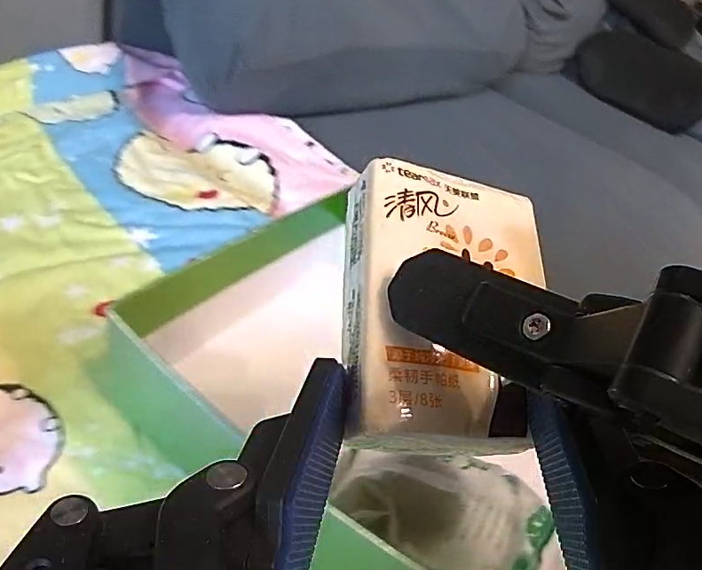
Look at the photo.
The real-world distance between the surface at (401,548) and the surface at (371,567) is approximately 2cm.
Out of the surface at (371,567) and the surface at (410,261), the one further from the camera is the surface at (371,567).
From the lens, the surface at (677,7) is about 121cm away.
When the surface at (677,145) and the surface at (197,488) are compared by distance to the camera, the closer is the surface at (197,488).
